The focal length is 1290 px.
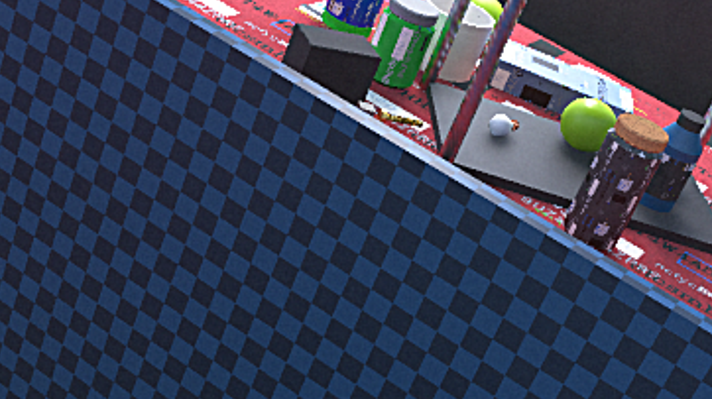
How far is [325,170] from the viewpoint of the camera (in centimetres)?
96.8

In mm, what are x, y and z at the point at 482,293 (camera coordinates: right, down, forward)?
(92, 68, 931)

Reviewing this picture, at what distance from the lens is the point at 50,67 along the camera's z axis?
1.071 meters

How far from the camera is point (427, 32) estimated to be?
4.808ft

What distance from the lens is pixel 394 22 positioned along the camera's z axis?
4.783 feet

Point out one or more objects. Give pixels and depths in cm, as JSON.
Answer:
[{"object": "jar", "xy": [404, 40], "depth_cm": 146.1}, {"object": "block", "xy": [333, 59], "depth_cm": 136.2}]

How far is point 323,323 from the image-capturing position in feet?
3.299

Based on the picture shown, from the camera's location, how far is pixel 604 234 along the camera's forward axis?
130.4cm

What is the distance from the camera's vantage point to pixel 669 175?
1415 mm

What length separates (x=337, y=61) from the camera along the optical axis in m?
1.366

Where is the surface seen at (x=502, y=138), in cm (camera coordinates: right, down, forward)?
(16.6, -6.9, 145.6)
